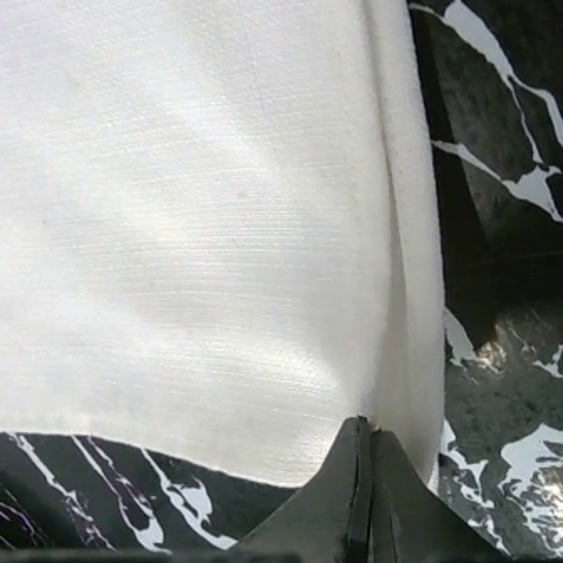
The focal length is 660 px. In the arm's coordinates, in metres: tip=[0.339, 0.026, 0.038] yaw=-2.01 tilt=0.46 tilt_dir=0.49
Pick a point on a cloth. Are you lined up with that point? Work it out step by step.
Cloth: at (134, 193)
Going straight down, the gripper lands at: (399, 393)
Gap right in the picture ≈ -0.071 m
Gap up in the picture ≈ 0.043 m
Picture right, in the arm's axes = (cos(yaw), sin(yaw)) = (cos(-2.01), sin(-2.01)) = (-0.425, -0.905)
Picture up, in the arm's axes = (-sin(yaw), cos(yaw)) = (0.905, -0.425)
Move = gap right × picture right + gap up × picture up = -0.071 × (-0.425, -0.905) + 0.043 × (0.905, -0.425) = (0.069, 0.046) m
Goal = tip + move = (0.339, 0.026) + (0.069, 0.046) = (0.408, 0.072) m
Distance to move = √(0.069² + 0.046²) = 0.083 m
Lined up (within 0.02 m)? 0.083 ≥ 0.02, so no
